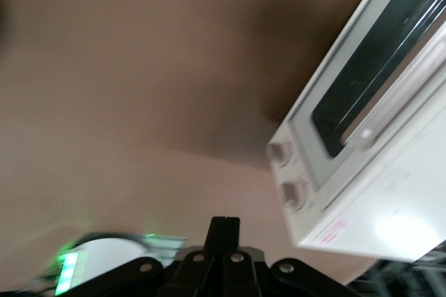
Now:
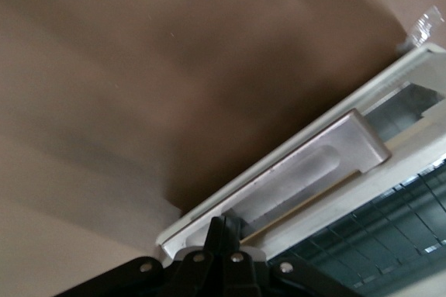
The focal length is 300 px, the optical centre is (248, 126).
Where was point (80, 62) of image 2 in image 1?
[180, 25]
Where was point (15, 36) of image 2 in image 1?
[139, 21]
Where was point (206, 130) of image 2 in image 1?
[277, 48]
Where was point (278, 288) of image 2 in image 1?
on the gripper
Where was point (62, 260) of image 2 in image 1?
[205, 189]
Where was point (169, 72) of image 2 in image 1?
[238, 10]
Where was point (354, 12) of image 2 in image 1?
out of view
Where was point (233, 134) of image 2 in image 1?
[297, 45]
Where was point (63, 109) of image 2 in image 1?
[178, 65]
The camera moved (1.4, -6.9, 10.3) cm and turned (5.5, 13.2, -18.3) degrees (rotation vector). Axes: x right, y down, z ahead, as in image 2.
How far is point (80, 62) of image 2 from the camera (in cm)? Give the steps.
Same point in image 1: (180, 25)
Lens distortion: small
Without the rotation = (180, 25) rotated by (-5.5, -13.2, 18.3) degrees = (140, 22)
Parallax in x = 140 − 80 = 60 px
Pixels from centre = 140 − 248 = -108 px
Depth = (focal length × move right − pixels from centre × move ahead) / parallax = (300 × 1.4 − (-108) × 10.3) / 60 = (420 − (-1112.4)) / 60 = 1532.4 / 60 = 25.5 cm
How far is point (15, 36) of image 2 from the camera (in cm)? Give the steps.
Same point in image 1: (139, 21)
Lens distortion: small
Without the rotation = (139, 21) rotated by (-5.5, -13.2, 18.3) degrees = (98, 1)
Parallax in x = 98 − 15 = 83 px
Pixels from centre = 98 − 248 = -150 px
Depth = (focal length × move right − pixels from centre × move ahead) / parallax = (300 × 1.4 − (-150) × 10.3) / 83 = (420 − (-1545)) / 83 = 1965 / 83 = 23.7 cm
